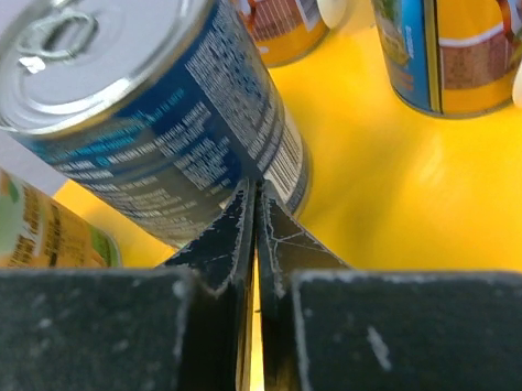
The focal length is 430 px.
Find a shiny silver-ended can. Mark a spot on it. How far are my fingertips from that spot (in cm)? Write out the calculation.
Where the fingertips would meet: pixel (255, 193), depth: about 14.9 cm
Shiny silver-ended can: pixel (127, 76), depth: about 11.2 cm
Forward = object depth - fingertip depth = 11.2 - 14.9 = -3.7 cm
Right of the fingertips: about -3.3 cm
Down from the fingertips: about -3.4 cm
Straight-line distance = sqrt(forward^2 + right^2 + down^2) = sqrt((-3.7)^2 + (-3.3)^2 + (-3.4)^2) = 6.0 cm
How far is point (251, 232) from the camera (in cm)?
9.8
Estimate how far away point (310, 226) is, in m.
0.19
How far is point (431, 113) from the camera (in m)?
0.20
